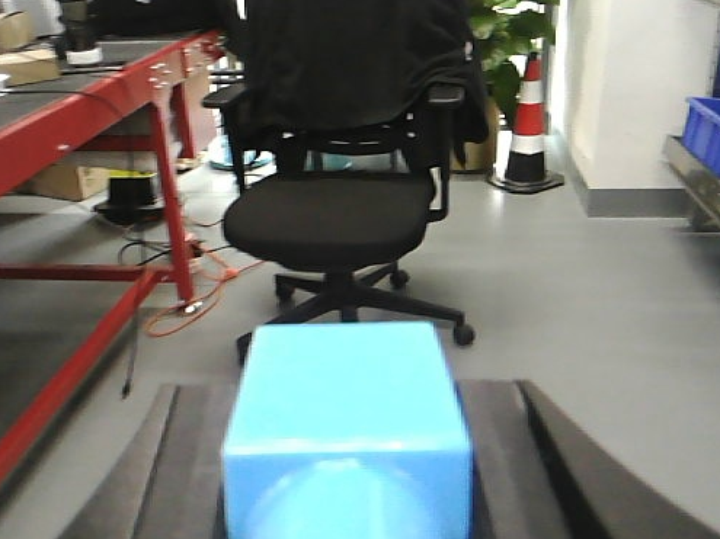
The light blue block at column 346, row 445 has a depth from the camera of 3.3 in.
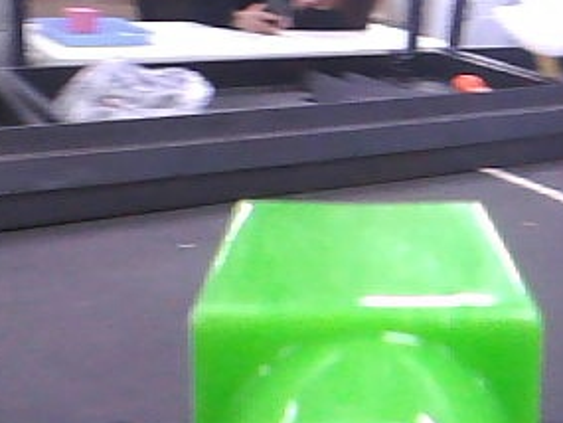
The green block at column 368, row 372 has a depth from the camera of 3.7 in.
